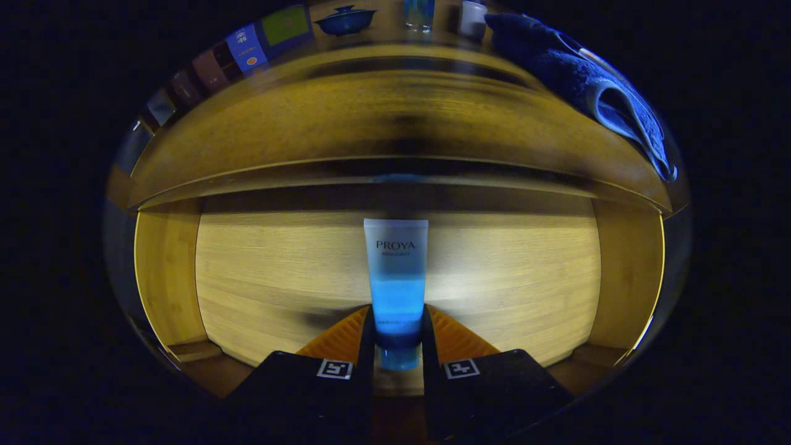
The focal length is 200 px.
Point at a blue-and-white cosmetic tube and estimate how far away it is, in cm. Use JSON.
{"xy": [397, 237], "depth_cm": 11.2}
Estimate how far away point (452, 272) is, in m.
0.155
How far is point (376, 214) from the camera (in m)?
0.163
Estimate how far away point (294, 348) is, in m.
0.148
